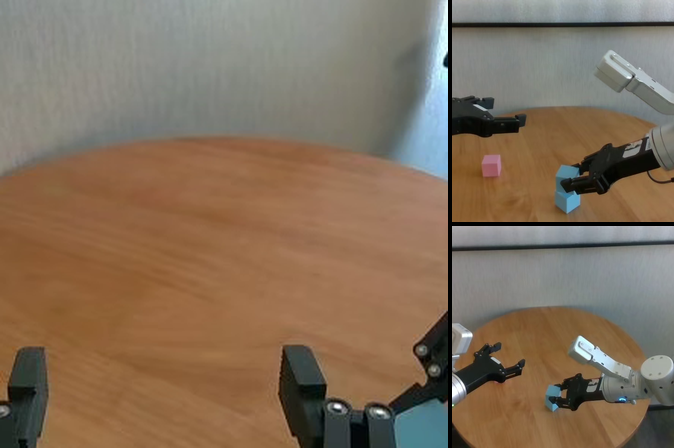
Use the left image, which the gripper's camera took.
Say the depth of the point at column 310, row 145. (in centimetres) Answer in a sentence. Relative to the camera, the point at column 310, row 145 sits at a depth of 59.0 centimetres.
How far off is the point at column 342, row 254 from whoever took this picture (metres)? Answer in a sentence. The distance from the camera to the point at column 342, row 254 is 0.463 metres.
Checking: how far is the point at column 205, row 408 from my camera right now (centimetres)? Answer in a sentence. In this image, the depth of the point at column 205, row 408 is roughly 35.3 centimetres.
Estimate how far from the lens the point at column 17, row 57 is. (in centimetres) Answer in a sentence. In camera coordinates, the point at column 17, row 57 has a depth of 53.5 centimetres.
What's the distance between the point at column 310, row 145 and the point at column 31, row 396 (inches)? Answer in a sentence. The distance separating the point at column 310, row 145 and the point at column 31, row 396 is roughly 18.6 inches.
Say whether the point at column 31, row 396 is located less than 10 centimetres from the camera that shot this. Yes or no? No
